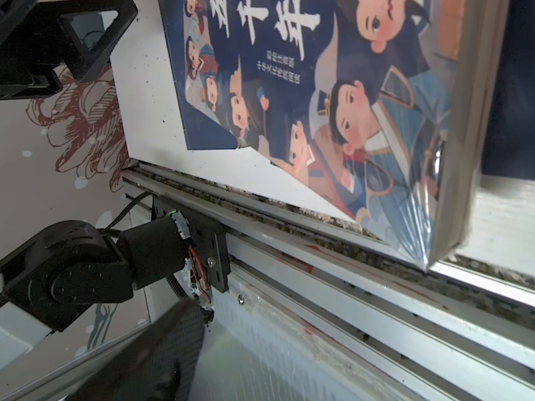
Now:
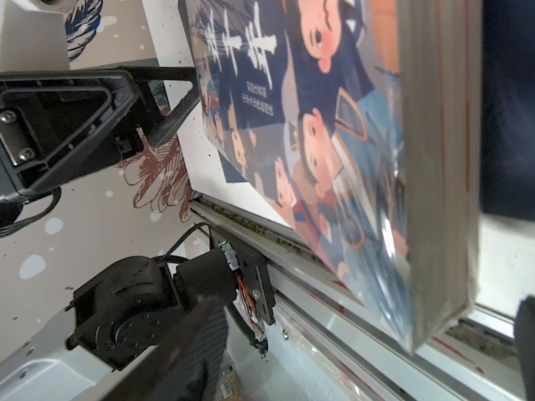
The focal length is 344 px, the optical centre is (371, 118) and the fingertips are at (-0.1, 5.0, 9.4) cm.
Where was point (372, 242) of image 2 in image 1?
[402, 188]
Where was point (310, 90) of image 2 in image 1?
[353, 65]
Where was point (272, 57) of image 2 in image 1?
[310, 33]
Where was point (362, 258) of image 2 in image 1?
[388, 201]
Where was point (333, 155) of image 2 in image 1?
[371, 120]
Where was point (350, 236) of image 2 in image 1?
[377, 185]
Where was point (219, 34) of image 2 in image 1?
[235, 2]
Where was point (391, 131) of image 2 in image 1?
[440, 102]
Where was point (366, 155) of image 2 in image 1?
[410, 119]
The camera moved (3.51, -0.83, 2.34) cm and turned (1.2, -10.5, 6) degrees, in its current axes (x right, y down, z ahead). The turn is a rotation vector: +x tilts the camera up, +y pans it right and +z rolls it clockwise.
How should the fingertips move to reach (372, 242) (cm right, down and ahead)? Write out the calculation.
Match in image 1: (402, 188)
Lens distortion: small
Without the rotation = (402, 188) rotated by (-1.2, 10.5, -6) degrees = (476, 191)
Shift in x = 476 - 372 = 104 px
Pixels from centre = 476 - 371 = 105 px
Depth = (focal length * move right - pixels from centre * move ahead) / shift = (344 * 3.51 - 105 * 2.34) / 104 = (1207.44 - 245.7) / 104 = 961.74 / 104 = 9.2 cm
Right of the camera: about 0.0 cm
Down from the camera: about 3.1 cm
Offset = (right, down, depth) - fingertips = (0.0, 3.1, 9.2) - (-0.1, 5.0, 9.4) = (0.1, -1.9, -0.2) cm
If I closed now, would that point be between the fingertips? maybe
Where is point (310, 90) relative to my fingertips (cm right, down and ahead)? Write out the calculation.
Match in image 1: (353, 65)
Lens distortion: small
Without the rotation = (353, 65) rotated by (-1.2, 10.5, -6) degrees = (411, 71)
Shift in x = 411 - 310 = 101 px
Pixels from centre = 411 - 371 = 40 px
Depth = (focal length * move right - pixels from centre * move ahead) / shift = (344 * 3.51 - 40 * 2.34) / 101 = (1207.44 - 93.6) / 101 = 1113.84 / 101 = 11.0 cm
Right of the camera = (x - centre x) * depth / focal length = (310 - 371) * 11.0 / 344 = -2.0 cm
Down from the camera = (y - centre y) * depth / focal length = (90 - 118) * 11.0 / 344 = -0.9 cm
Offset = (right, down, depth) - fingertips = (-2.0, -0.9, 11.0) - (-0.1, 5.0, 9.4) = (-1.9, -5.9, 1.6) cm
If I closed now, would that point be between the fingertips? no
